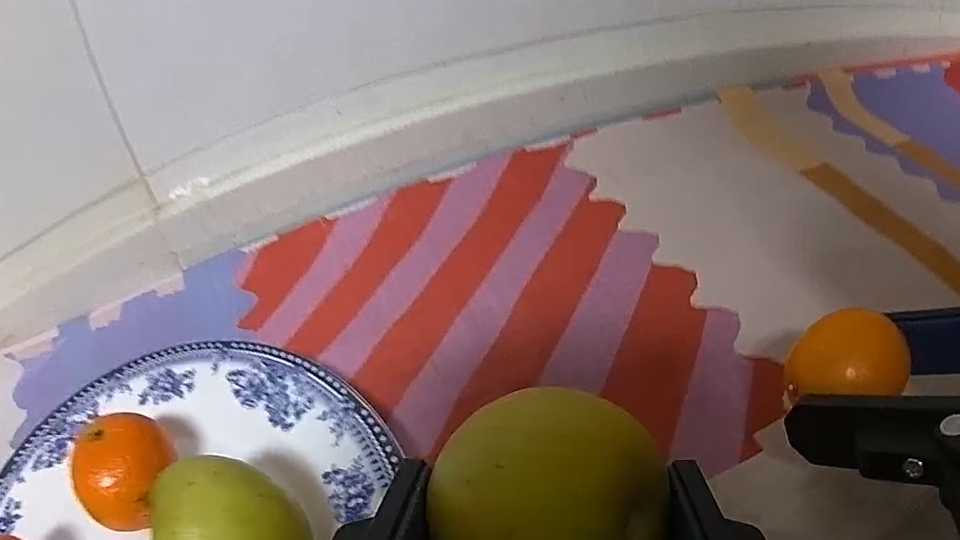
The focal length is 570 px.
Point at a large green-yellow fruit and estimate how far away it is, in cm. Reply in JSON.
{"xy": [545, 507], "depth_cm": 9.2}
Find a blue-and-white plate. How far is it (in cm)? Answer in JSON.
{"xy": [256, 402], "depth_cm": 18.2}
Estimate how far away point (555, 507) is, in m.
0.092
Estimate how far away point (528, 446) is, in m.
0.097
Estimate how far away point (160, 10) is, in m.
0.176
